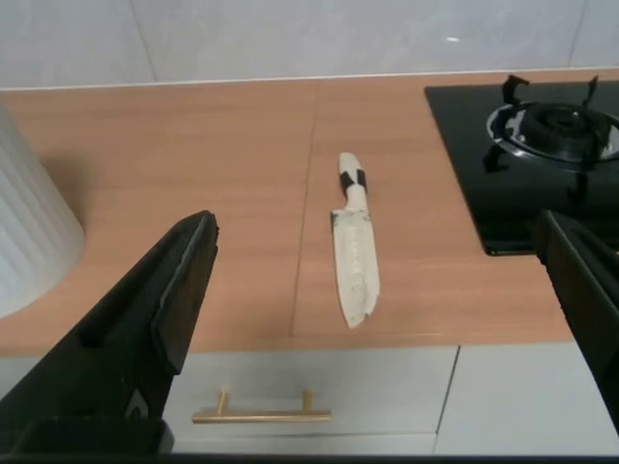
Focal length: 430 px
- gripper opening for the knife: 4 centimetres.
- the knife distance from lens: 41 centimetres.
